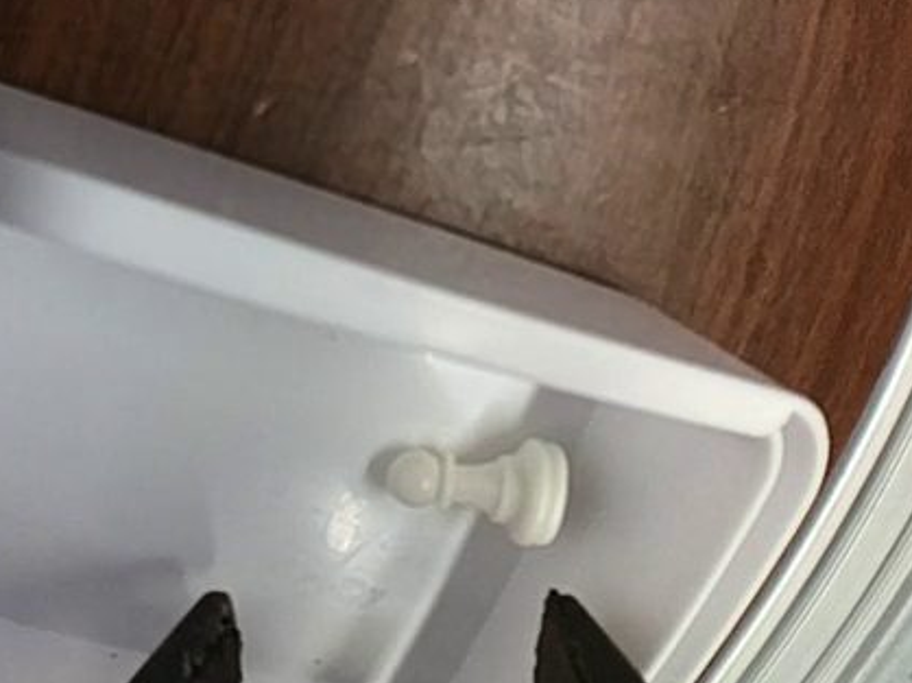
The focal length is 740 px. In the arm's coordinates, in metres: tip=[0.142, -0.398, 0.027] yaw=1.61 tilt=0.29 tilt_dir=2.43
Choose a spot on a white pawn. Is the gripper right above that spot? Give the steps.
White pawn: pixel (520, 489)
Where the gripper would land: (369, 566)
Gap right in the image ≈ 0.020 m
Gap up in the image ≈ 0.018 m
Image right, in the arm's axes = (cos(yaw), sin(yaw)) = (cos(1.61), sin(1.61)) = (-0.039, 0.999)
Image up, in the arm's axes = (-sin(yaw), cos(yaw)) = (-0.999, -0.039)
Move = gap right × image right + gap up × image up = 0.020 × (-0.039, 0.999) + 0.018 × (-0.999, -0.039) = (-0.019, 0.019) m
New position = tip + move = (0.142, -0.398) + (-0.019, 0.019) = (0.123, -0.379) m
Length of the move = √((-0.019)² + 0.019²) = 0.027 m
Lined up (within 0.02 m)? 0.027 ≥ 0.02, so no
